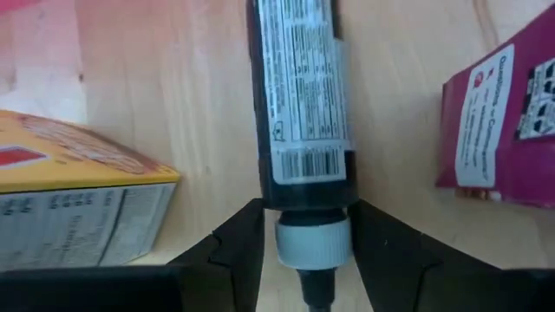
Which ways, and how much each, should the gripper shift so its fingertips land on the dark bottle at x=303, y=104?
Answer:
For the tool tip to get to the dark bottle, move it 0.3 centimeters left, 4.1 centimeters up and 0.9 centimeters back.
